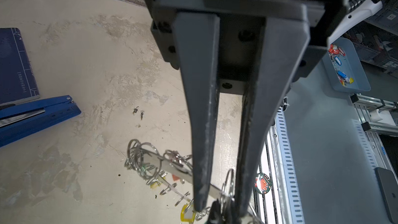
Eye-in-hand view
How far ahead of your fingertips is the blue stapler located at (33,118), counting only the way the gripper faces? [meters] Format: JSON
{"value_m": 0.216}
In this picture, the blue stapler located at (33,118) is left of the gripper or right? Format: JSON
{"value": "left"}
